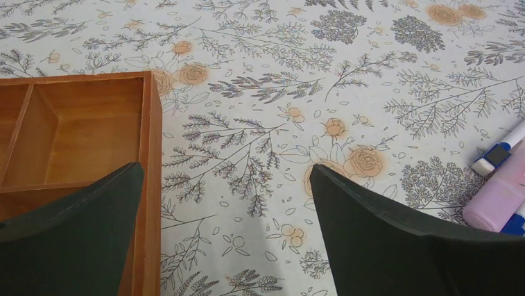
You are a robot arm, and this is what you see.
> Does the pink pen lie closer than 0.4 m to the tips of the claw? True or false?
True.
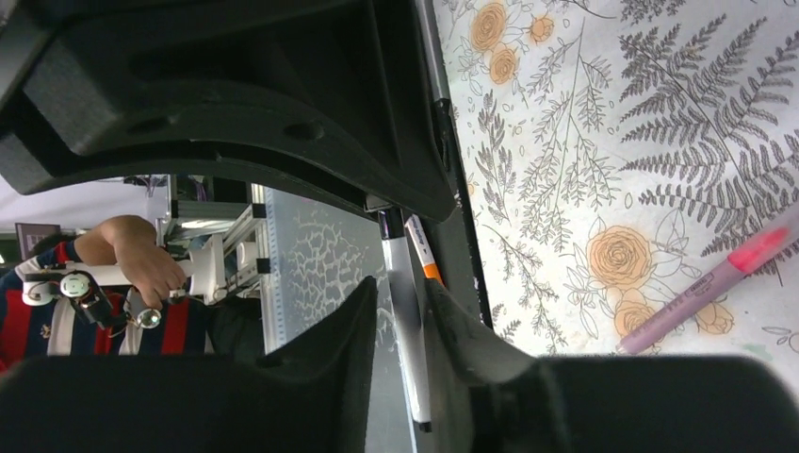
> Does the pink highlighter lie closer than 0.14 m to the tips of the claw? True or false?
False.
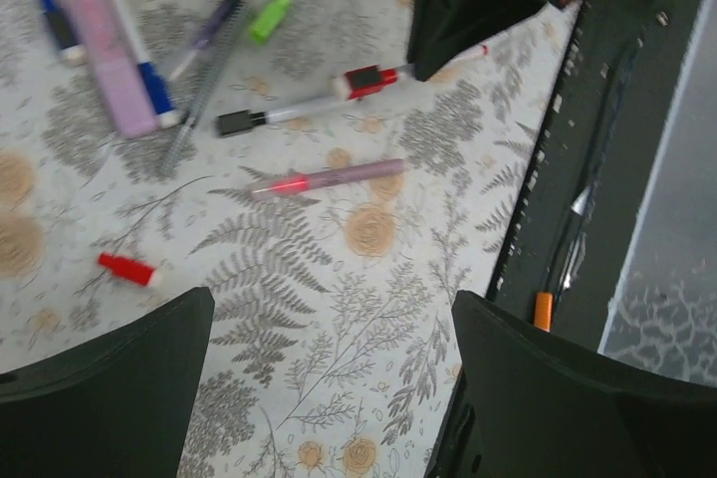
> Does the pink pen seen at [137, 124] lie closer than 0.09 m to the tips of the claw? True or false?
False.
